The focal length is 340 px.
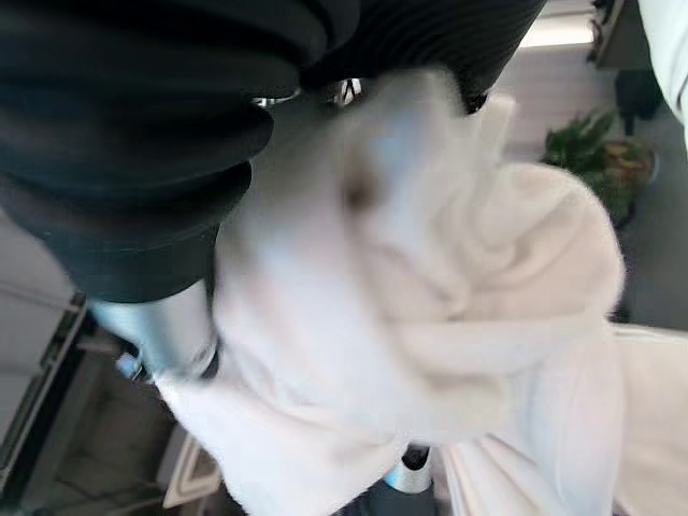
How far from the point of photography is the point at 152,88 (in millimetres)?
47

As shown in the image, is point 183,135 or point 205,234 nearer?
point 183,135

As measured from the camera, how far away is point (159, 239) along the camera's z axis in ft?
0.212

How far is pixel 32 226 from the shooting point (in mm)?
64

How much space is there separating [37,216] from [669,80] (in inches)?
52.00

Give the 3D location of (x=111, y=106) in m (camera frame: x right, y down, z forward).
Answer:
(-0.029, -0.023, 0.046)

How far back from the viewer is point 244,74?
0.174 feet

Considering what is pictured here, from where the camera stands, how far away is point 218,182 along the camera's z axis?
0.224 ft

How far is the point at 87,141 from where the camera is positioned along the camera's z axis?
0.047 metres

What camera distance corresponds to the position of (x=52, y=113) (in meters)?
0.045

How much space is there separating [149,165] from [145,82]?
0.038 ft

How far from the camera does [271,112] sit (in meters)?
0.084

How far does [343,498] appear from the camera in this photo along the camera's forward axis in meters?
0.114

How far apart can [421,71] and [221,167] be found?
55mm

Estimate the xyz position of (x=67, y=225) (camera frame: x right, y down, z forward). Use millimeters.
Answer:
(-43, -8, 56)

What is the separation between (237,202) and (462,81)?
64mm

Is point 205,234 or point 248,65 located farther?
point 205,234

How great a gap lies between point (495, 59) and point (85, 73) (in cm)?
8.5

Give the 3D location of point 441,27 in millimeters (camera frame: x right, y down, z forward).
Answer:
(25, -55, 75)

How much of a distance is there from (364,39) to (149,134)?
5.6 cm
